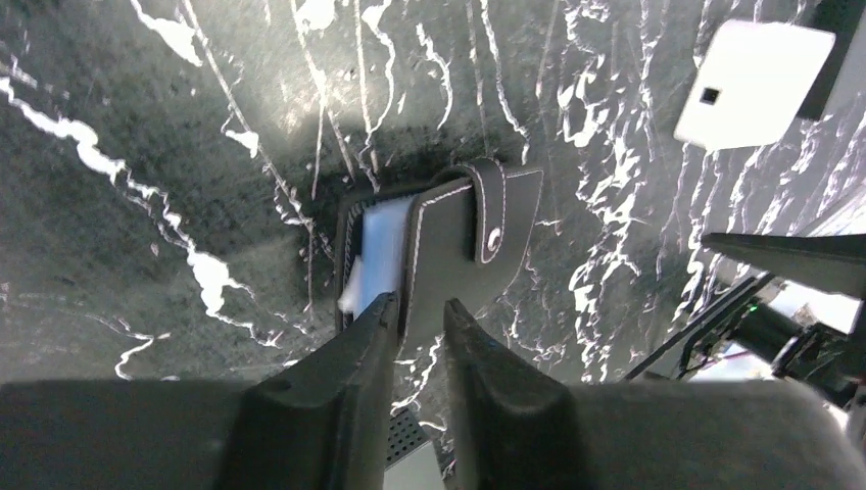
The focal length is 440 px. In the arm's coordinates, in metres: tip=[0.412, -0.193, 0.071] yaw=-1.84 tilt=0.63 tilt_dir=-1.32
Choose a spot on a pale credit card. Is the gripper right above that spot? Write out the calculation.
Pale credit card: at (383, 240)
Going straight down, the gripper lands at: (391, 274)
Error right in the picture ≈ 0.000 m
Error up in the picture ≈ 0.012 m
Picture right, in the arm's axes = (cos(yaw), sin(yaw)) = (cos(-1.84), sin(-1.84)) = (-0.266, -0.964)
Picture up, in the arm's axes = (-sin(yaw), cos(yaw)) = (0.964, -0.266)
Move = error right × picture right + error up × picture up = 0.000 × (-0.266, -0.964) + 0.012 × (0.964, -0.266) = (0.012, -0.003) m
New position = tip + move = (0.412, -0.193) + (0.012, -0.003) = (0.424, -0.196) m
Distance to move = √(0.012² + (-0.003)²) = 0.012 m
Lined up (within 0.02 m)? 0.012 < 0.02, so yes
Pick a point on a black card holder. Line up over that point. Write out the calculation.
Black card holder: at (460, 246)
Going straight down, the gripper lands at: (391, 274)
Error right in the picture ≈ 0.031 m
Error up in the picture ≈ 0.002 m
Picture right, in the arm's axes = (cos(yaw), sin(yaw)) = (cos(-1.84), sin(-1.84)) = (-0.266, -0.964)
Picture up, in the arm's axes = (-sin(yaw), cos(yaw)) = (0.964, -0.266)
Move = error right × picture right + error up × picture up = 0.031 × (-0.266, -0.964) + 0.002 × (0.964, -0.266) = (-0.006, -0.030) m
New position = tip + move = (0.412, -0.193) + (-0.006, -0.030) = (0.406, -0.223) m
Distance to move = √((-0.006)² + (-0.030)²) = 0.031 m
Lined up before the move (within 0.02 m)? 0.031 ≥ 0.02, so no
